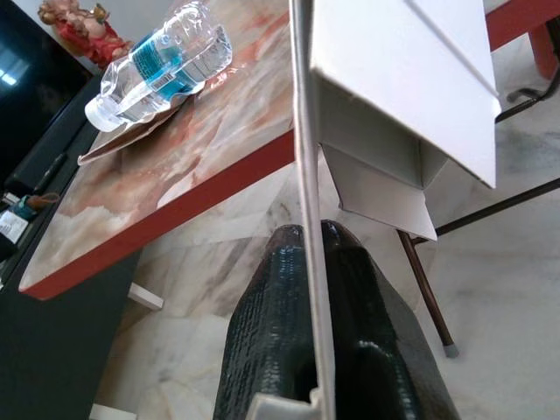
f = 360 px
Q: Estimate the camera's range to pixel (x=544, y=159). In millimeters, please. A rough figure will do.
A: 868
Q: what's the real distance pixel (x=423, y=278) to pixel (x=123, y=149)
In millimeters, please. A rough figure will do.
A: 651
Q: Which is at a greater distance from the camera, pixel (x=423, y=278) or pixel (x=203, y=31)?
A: pixel (x=423, y=278)
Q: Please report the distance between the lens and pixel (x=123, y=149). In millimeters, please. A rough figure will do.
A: 353
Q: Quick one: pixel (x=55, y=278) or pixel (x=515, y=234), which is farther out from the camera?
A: pixel (x=515, y=234)
